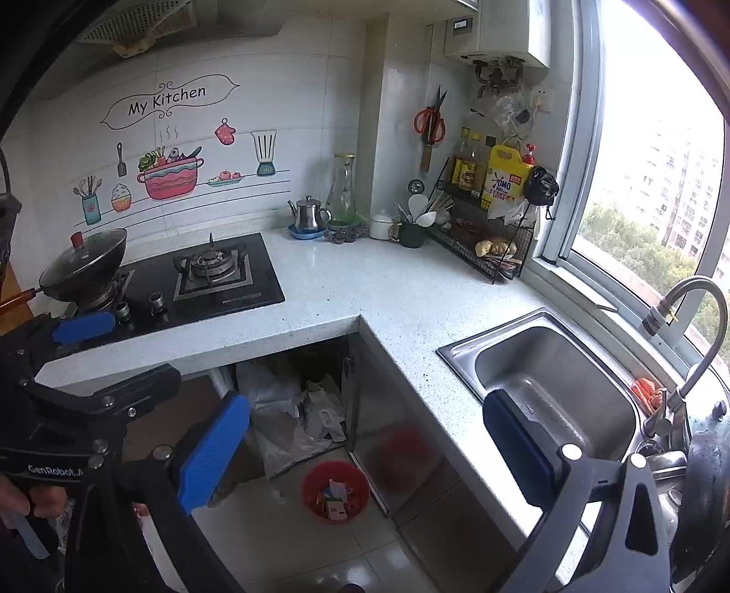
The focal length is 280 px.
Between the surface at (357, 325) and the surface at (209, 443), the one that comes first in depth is the surface at (209, 443).
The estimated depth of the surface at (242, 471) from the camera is 82.7 cm.
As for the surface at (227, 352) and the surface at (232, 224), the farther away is the surface at (232, 224).
